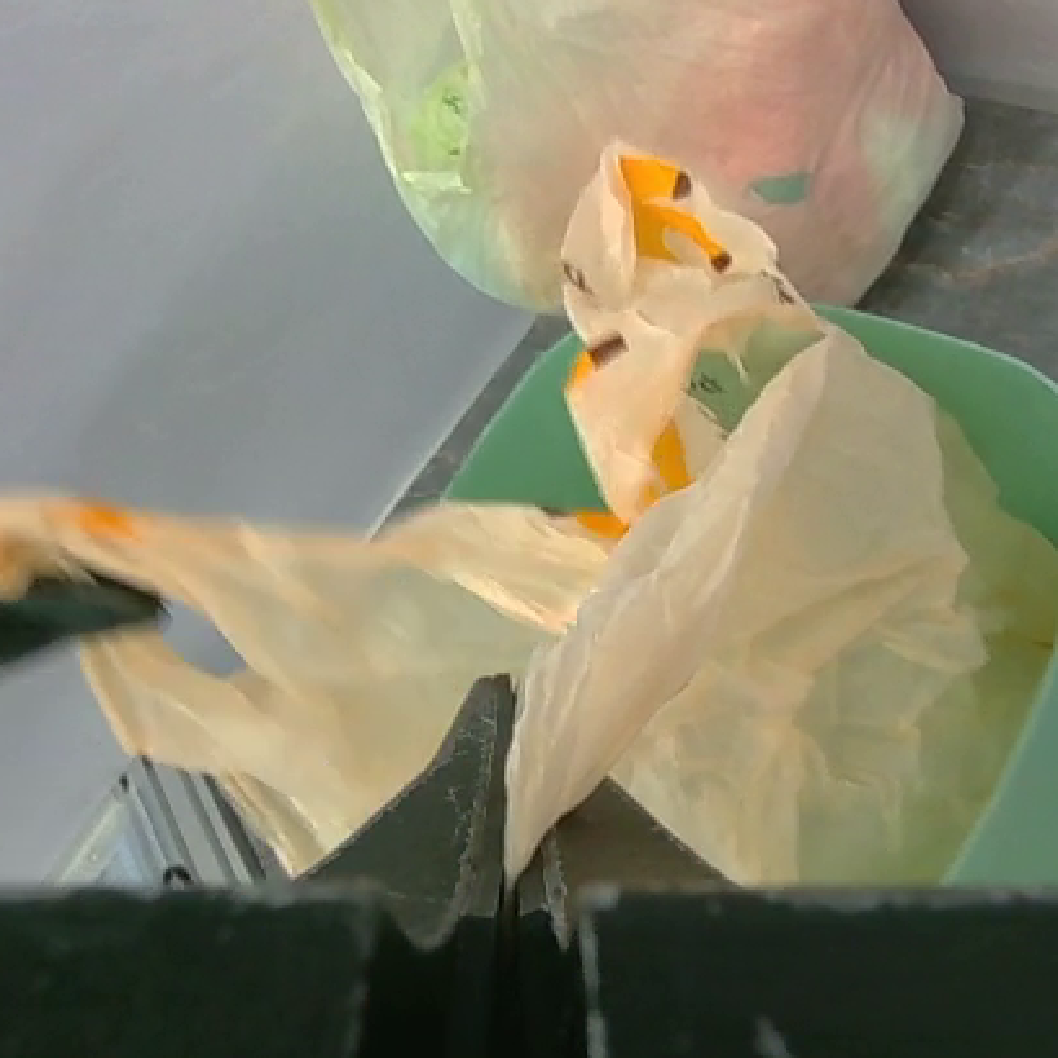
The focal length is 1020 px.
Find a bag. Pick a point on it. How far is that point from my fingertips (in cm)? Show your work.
Where the fingertips would meet: at (517, 703), depth ~ 14.9 cm
Bag: at (761, 60), depth ~ 49.0 cm
Ahead = object depth - fingertip depth = 49.0 - 14.9 = 34.1 cm
Right of the fingertips ~ 11.5 cm
Down from the fingertips ~ -26.5 cm
Straight-line distance = sqrt(ahead**2 + right**2 + down**2) = sqrt(34.1**2 + 11.5**2 + (-26.5)**2) = 44.7 cm
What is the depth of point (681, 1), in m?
0.477
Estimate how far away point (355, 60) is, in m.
0.574
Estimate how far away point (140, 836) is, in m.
0.834
